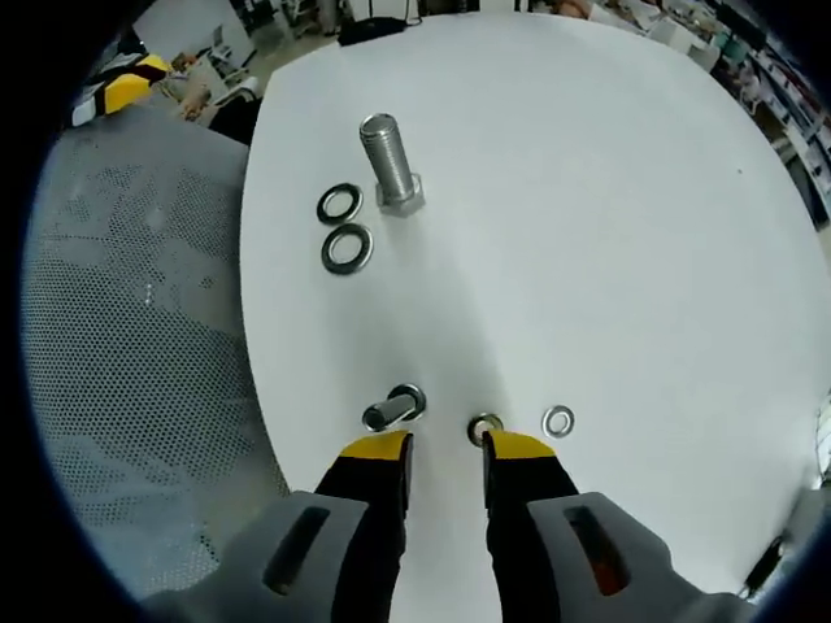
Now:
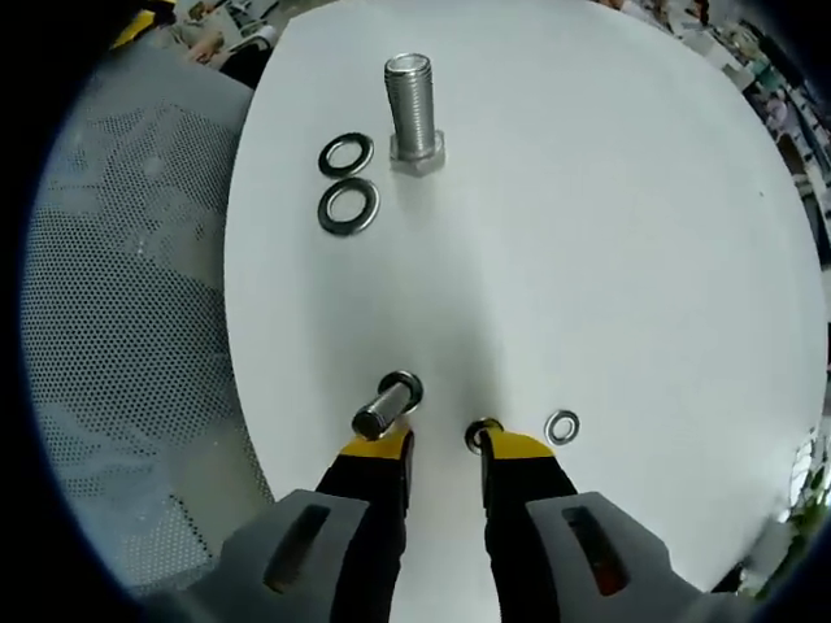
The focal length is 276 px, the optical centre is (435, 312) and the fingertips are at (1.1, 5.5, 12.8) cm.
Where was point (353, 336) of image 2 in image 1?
[361, 359]
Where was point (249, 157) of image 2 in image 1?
[254, 211]
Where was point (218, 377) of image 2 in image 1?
[243, 418]
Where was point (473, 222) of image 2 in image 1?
[455, 250]
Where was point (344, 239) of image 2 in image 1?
[346, 277]
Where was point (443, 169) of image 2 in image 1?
[424, 207]
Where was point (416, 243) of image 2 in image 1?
[408, 274]
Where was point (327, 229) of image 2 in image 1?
[331, 270]
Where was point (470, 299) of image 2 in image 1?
[463, 317]
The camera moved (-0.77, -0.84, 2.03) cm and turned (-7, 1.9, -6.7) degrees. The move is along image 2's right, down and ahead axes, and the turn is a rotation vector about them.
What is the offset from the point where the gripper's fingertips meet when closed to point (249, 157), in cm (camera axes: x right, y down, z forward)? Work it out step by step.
Same point in image 1: (254, 211)
Lens distortion: too large to triangulate
Estimated depth: about 15.0 cm
Right of the camera: about -14.1 cm
Down from the camera: about -11.8 cm
Offset = (right, down, depth) - fingertips = (-14.1, -11.8, 15.0) - (1.1, 5.5, 12.8) = (-15.2, -17.3, 2.2) cm
Would the fingertips close on that exact spot? no
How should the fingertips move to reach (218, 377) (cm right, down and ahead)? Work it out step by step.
Same point in image 1: (243, 418)
Lens distortion: too large to triangulate
Estimated depth: about 14.1 cm
Right of the camera: about -14.7 cm
Down from the camera: about 4.4 cm
Offset = (right, down, depth) - fingertips = (-14.7, 4.4, 14.1) - (1.1, 5.5, 12.8) = (-15.8, -1.1, 1.3) cm
Would the fingertips close on that exact spot? no
